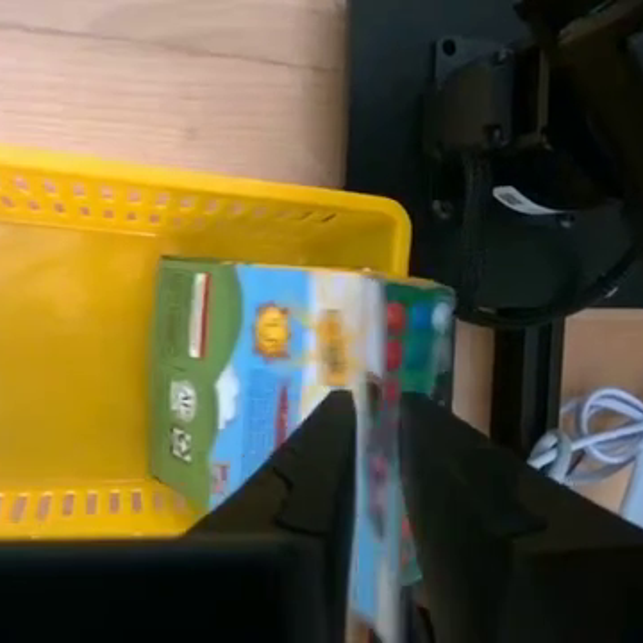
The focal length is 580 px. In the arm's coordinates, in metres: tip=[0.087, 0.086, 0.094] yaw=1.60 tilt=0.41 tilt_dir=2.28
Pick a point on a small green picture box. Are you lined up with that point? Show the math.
Small green picture box: pixel (279, 383)
Where the gripper would land: (265, 340)
Error right in the picture ≈ -0.013 m (measured parallel to the ground, though from here the point appears right of the landing spot)
Error up in the picture ≈ 0.001 m
Picture right, in the arm's axes = (cos(yaw), sin(yaw)) = (cos(1.60), sin(1.60)) = (-0.029, 1.000)
Picture up, in the arm's axes = (-sin(yaw), cos(yaw)) = (-1.000, -0.029)
Move = error right × picture right + error up × picture up = -0.013 × (-0.029, 1.000) + 0.001 × (-1.000, -0.029) = (-0.001, -0.013) m
Goal = tip + move = (0.087, 0.086) + (-0.001, -0.013) = (0.086, 0.073) m
Distance to move = √((-0.001)² + (-0.013)²) = 0.013 m
Lined up (within 0.02 m)? 0.013 < 0.02, so yes
